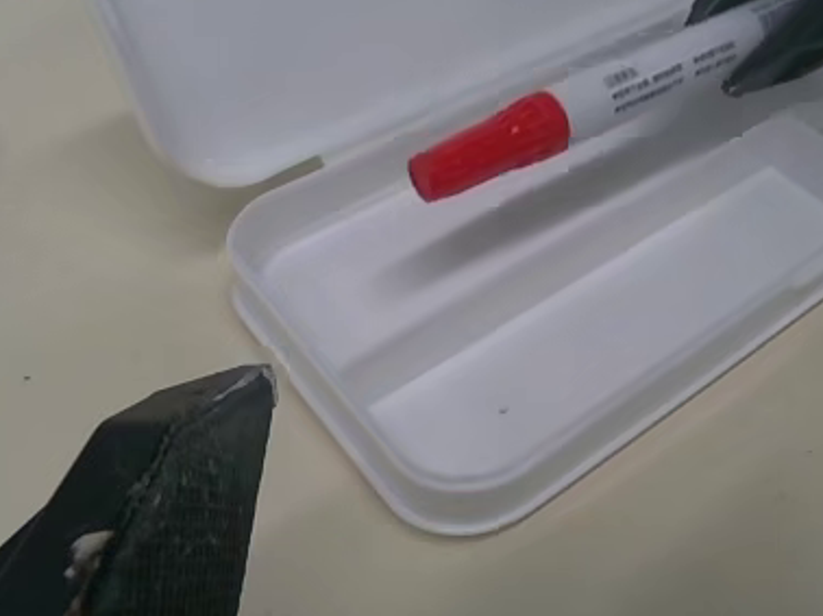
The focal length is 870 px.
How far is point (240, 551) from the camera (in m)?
0.088
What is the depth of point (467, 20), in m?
0.213
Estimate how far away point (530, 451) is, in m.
0.159
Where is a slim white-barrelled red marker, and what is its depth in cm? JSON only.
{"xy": [608, 94], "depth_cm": 17.8}
